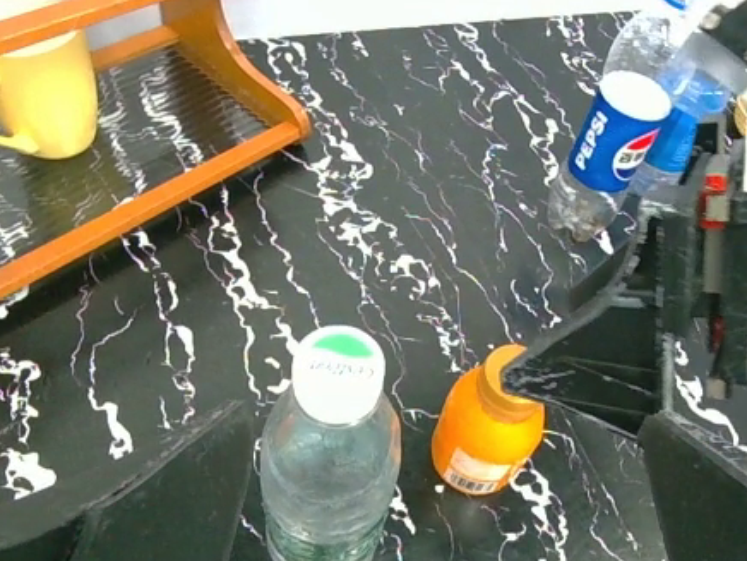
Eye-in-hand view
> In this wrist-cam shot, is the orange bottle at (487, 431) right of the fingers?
yes
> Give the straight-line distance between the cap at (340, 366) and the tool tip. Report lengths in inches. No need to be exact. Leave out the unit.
4
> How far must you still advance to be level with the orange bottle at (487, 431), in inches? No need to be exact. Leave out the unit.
5
